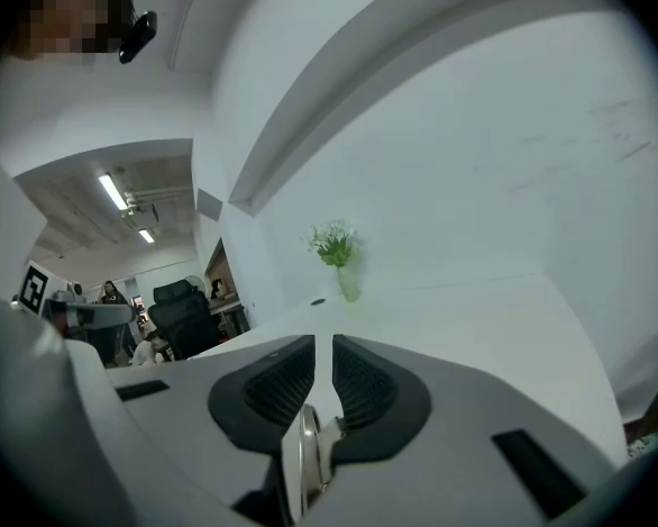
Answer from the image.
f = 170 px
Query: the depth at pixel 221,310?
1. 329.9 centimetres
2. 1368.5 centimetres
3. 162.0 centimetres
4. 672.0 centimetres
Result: 3
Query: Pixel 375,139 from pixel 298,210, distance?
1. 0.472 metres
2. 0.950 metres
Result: 1
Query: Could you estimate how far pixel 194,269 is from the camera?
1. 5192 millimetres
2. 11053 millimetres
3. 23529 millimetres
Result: 1
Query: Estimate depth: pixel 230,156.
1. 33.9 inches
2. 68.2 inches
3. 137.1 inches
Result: 1
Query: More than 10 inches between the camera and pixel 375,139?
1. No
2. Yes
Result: 2
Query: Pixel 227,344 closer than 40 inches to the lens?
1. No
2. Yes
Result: 2
